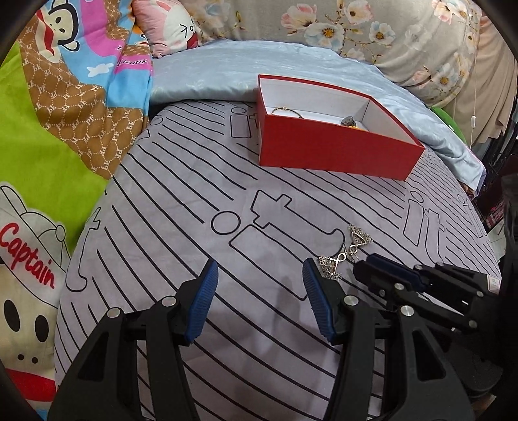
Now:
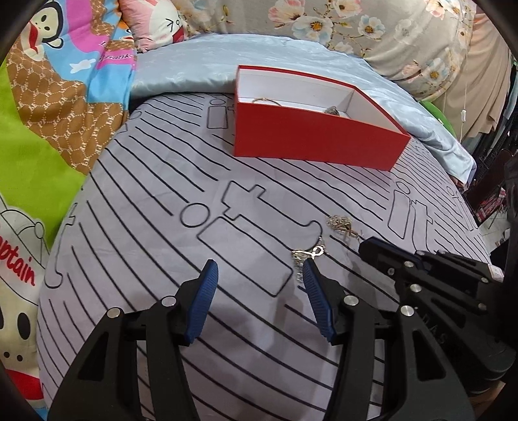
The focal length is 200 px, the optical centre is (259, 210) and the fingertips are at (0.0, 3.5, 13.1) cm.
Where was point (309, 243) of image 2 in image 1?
[334, 250]
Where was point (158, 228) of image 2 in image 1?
[189, 234]
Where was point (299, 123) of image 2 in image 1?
[322, 136]
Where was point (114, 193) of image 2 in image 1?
[141, 198]
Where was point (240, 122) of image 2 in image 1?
[264, 132]
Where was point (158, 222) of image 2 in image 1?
[189, 228]
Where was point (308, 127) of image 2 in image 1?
[330, 139]
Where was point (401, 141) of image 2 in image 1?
[415, 151]
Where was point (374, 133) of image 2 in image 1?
[389, 144]
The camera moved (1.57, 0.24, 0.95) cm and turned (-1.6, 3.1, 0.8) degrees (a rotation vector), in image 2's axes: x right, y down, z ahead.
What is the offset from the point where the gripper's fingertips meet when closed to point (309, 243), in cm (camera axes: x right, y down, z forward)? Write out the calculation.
Match in image 1: (334, 250)
Lens distortion: too large to triangulate
Estimated depth ≈ 16.2 cm
Right of the camera ≈ 4.3 cm
Down from the camera ≈ 2.8 cm
Offset = (right, down, depth) - fingertips = (4.3, 2.8, 16.2) - (0.0, 3.5, 13.1) = (4.3, -0.7, 3.1) cm
Is that point where the fingertips would close? no
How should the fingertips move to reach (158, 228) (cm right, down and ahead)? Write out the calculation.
Match in image 1: (189, 234)
Lens distortion: too large to triangulate
Estimated depth ≈ 14.9 cm
Right of the camera ≈ -8.2 cm
Down from the camera ≈ 1.5 cm
Offset = (right, down, depth) - fingertips = (-8.2, 1.5, 14.9) - (0.0, 3.5, 13.1) = (-8.2, -2.0, 1.8) cm
Is that point where the fingertips would close? no
